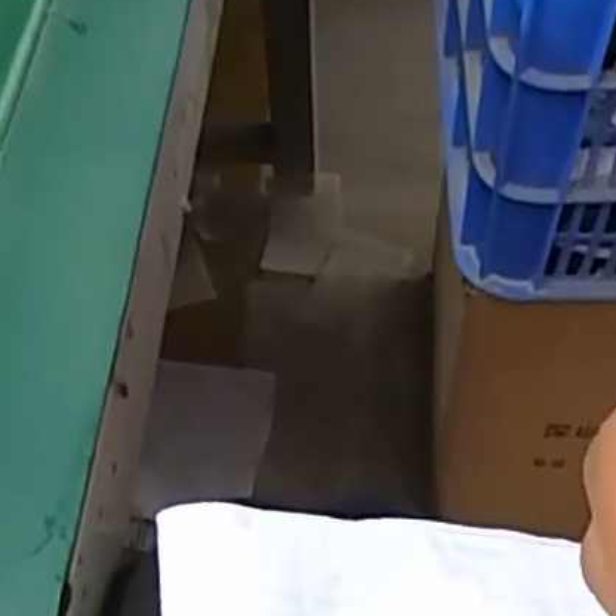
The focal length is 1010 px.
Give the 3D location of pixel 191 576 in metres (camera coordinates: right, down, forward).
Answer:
(-0.028, 0.064, 0.236)

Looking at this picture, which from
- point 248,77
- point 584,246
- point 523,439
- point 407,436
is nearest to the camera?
point 584,246

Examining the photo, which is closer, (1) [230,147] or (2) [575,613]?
(2) [575,613]

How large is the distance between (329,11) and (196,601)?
1489 mm

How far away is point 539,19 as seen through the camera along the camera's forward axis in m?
0.535

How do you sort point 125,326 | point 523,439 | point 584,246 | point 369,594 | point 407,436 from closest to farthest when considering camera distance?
1. point 369,594
2. point 125,326
3. point 584,246
4. point 523,439
5. point 407,436

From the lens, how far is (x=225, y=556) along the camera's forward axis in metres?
0.241

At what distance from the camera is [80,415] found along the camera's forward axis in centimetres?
27.0

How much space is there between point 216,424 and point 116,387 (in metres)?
0.838

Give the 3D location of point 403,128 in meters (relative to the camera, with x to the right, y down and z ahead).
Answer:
(0.129, -0.243, 1.394)

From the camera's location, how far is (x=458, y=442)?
88.2cm

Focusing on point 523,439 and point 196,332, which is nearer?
point 523,439

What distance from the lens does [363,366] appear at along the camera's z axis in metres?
1.122

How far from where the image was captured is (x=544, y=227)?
0.657 meters

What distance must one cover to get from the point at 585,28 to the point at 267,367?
25.32 inches

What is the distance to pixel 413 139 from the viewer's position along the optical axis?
1.377 meters

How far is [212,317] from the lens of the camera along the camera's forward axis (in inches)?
47.36

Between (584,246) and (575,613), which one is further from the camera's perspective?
(584,246)

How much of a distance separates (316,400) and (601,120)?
0.579 m

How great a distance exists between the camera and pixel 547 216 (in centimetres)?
65.1

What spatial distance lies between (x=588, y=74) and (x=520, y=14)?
49 millimetres

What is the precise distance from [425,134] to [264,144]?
0.827 feet

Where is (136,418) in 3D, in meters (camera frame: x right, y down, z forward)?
(-0.050, 0.032, 0.291)
